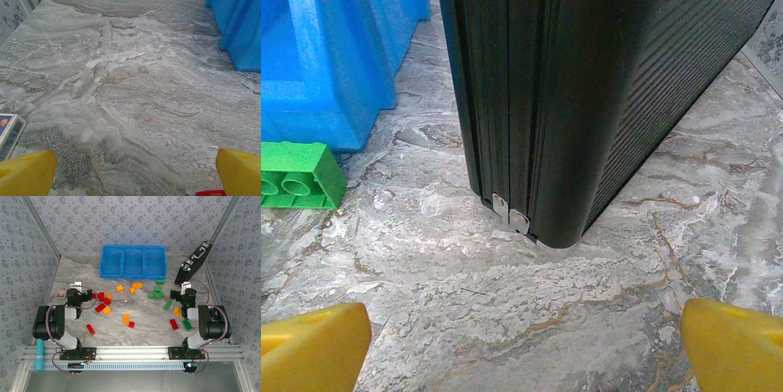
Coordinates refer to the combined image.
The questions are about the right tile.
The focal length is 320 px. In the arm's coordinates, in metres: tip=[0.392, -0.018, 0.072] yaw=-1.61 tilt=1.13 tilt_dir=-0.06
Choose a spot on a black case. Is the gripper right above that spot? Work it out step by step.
Black case: at (588, 98)
Where the gripper would land: (522, 360)
Offset right in the image: about 0.015 m
Offset up in the image: about 0.041 m
Image right, in the arm's axes = (cos(yaw), sin(yaw)) = (cos(-1.61), sin(-1.61)) = (-0.039, -0.999)
Image up, in the arm's axes = (-sin(yaw), cos(yaw)) = (0.999, -0.039)
Move = offset right * image right + offset up * image up = 0.015 * (-0.039, -0.999) + 0.041 * (0.999, -0.039) = (0.040, -0.017) m
Goal = tip + move = (0.392, -0.018) + (0.040, -0.017) = (0.432, -0.035) m
Length of the move = sqrt(0.040^2 + (-0.017)^2) = 0.043 m
Lined up (within 0.02 m)? 0.043 >= 0.02, so no
